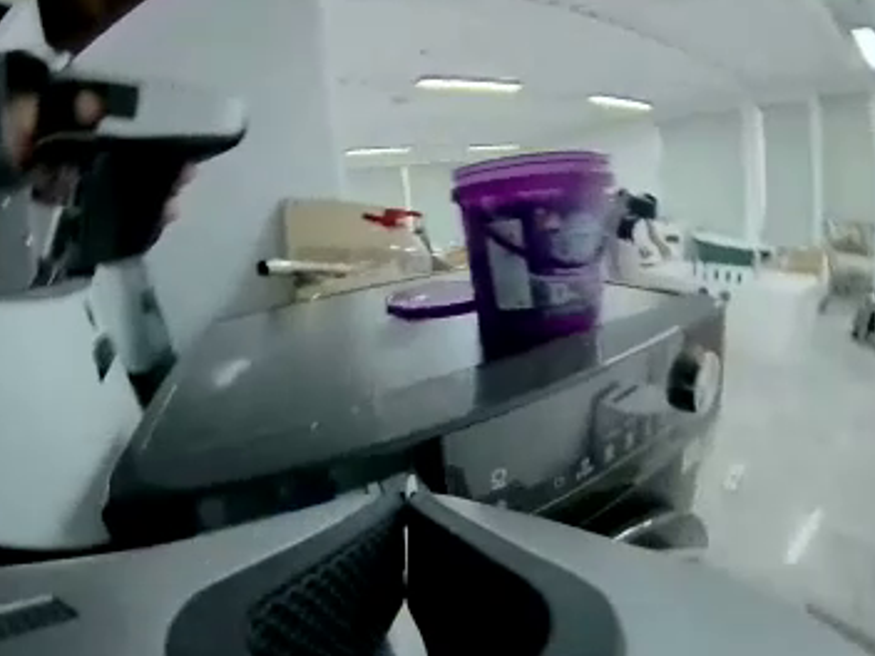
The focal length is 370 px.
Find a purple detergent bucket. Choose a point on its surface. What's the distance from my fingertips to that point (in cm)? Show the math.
Where the fingertips would meet: at (388, 491), depth ~ 10.7 cm
Purple detergent bucket: at (535, 247), depth ~ 31.8 cm
Forward = object depth - fingertip depth = 31.8 - 10.7 = 21.1 cm
Right of the fingertips ~ 11.5 cm
Down from the fingertips ~ -11.2 cm
Straight-line distance = sqrt(forward**2 + right**2 + down**2) = sqrt(21.1**2 + 11.5**2 + (-11.2)**2) = 26.5 cm
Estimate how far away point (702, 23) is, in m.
2.278
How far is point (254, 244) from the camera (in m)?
1.496
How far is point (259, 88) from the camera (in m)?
1.387
